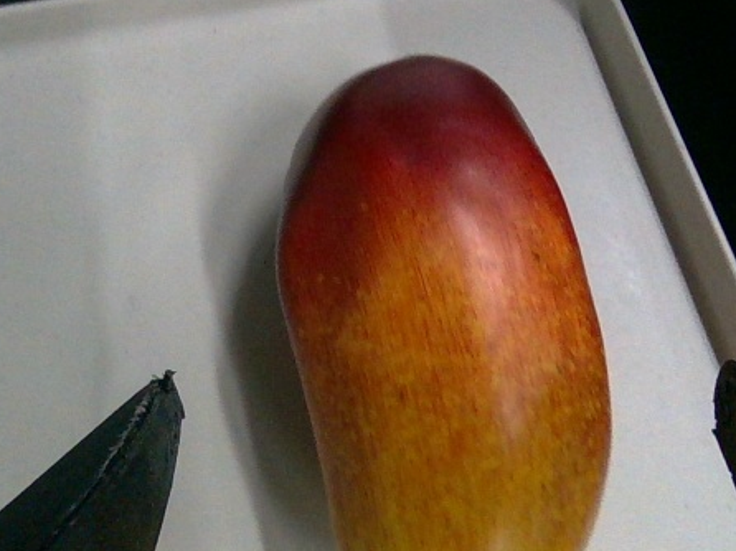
Guess how far the mango is from the lens. Answer in m. Round it.
0.11m.
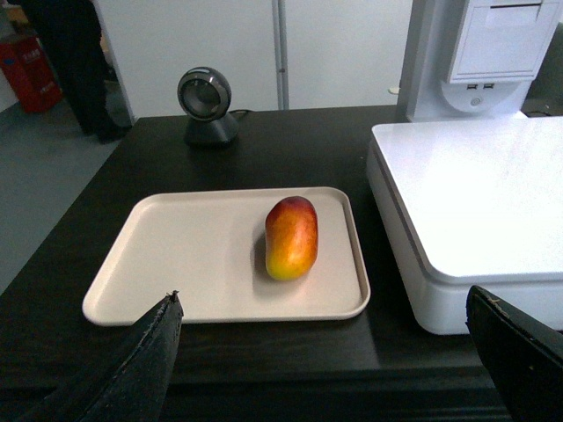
Guess how far the beige flat tray is from the lens. Answer in m. Round it.
0.44m.
